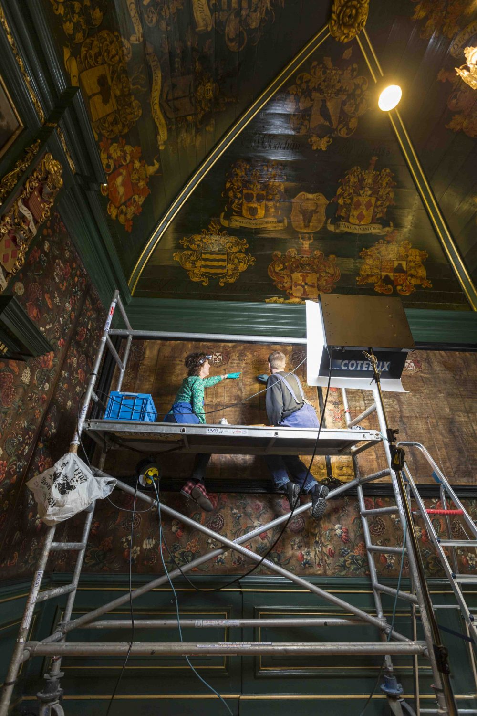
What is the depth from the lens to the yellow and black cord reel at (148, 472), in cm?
317.2
